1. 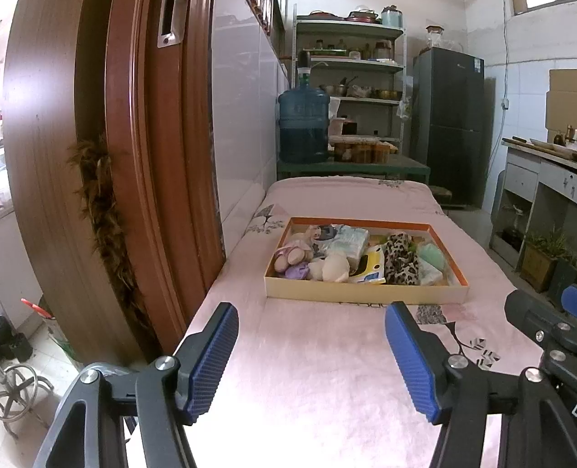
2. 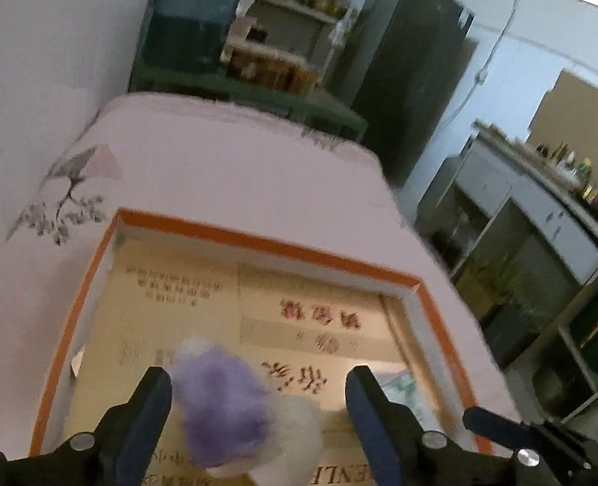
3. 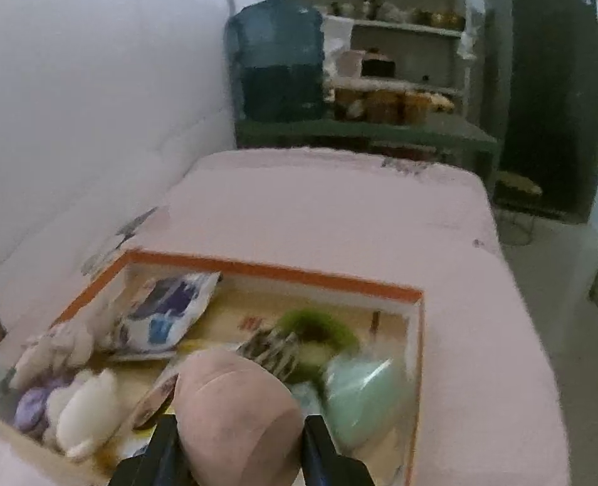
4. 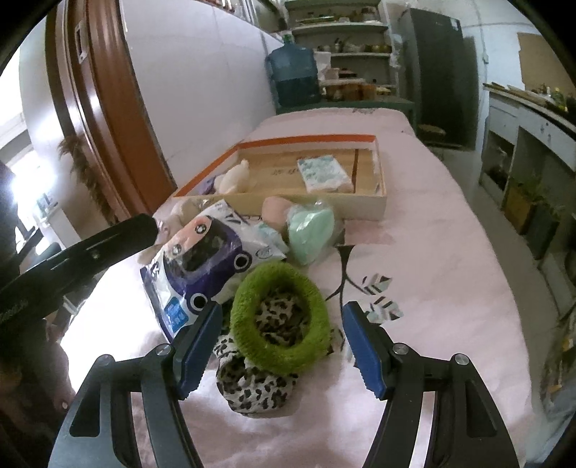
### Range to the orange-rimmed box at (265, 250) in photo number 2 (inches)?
11.6

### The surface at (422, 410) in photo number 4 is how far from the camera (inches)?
3.5

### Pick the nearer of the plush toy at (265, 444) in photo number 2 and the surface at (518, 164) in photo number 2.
plush toy at (265, 444) in photo number 2

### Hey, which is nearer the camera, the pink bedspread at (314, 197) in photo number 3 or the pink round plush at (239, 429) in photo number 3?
pink round plush

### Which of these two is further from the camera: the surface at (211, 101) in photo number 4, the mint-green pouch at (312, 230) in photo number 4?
surface at (211, 101) in photo number 4

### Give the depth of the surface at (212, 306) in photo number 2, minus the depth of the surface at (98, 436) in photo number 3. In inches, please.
2.4

